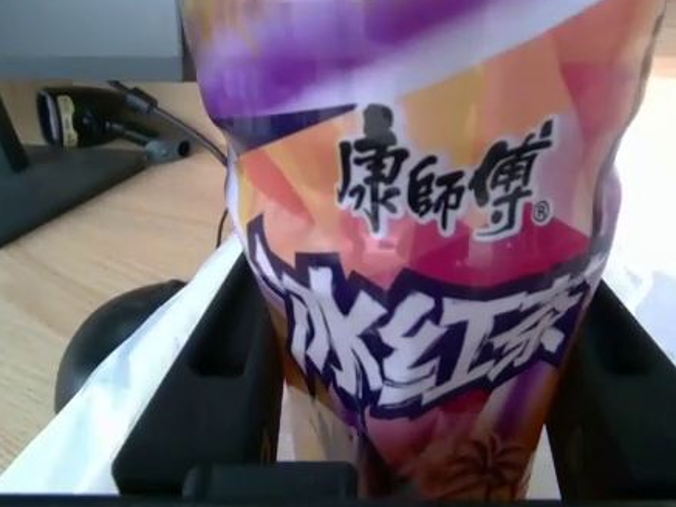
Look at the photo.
- depth of the spot at column 630, row 438
[millimetres] A rough figure will do. Write numbers in words.
- sixty-seven millimetres
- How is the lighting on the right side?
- Very bright, washed out
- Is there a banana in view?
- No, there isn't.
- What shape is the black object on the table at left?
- It looks rounded, with a smooth curved outline.
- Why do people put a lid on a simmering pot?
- To keep heat and moisture in
- what is distance of the bottle at column 433, row 275 to the camera
[millimetres] A rough figure will do. Write numbers in words.
- sixty-two millimetres
